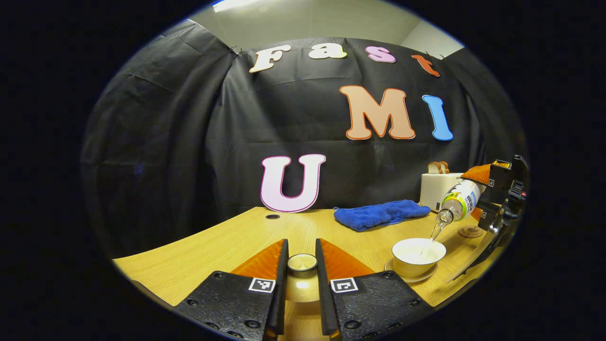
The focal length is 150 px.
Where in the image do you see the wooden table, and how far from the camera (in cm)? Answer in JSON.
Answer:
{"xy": [199, 251], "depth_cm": 22.5}

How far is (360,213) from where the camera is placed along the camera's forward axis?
45.7 centimetres

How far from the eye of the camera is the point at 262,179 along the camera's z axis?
777 millimetres

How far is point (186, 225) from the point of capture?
535 millimetres

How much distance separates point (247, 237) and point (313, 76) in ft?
3.099

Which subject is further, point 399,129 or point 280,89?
point 280,89

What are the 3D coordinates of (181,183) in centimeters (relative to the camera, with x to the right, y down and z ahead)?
(-58.9, 6.3, 54.6)

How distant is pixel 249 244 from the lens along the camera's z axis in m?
0.310

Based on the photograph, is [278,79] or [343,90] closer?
[343,90]

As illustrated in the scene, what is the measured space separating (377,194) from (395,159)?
22.7 cm

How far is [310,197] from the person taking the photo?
2.230 feet

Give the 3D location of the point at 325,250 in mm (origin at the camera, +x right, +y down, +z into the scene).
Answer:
(17, 73, 107)

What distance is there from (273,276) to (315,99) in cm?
84.3

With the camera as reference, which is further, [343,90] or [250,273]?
[343,90]

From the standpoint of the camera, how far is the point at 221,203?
2.273 feet

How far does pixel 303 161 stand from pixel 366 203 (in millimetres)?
409

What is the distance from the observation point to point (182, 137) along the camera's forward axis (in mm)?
562

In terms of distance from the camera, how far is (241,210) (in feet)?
2.480

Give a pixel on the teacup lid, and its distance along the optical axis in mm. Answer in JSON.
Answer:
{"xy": [302, 261], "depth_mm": 95}
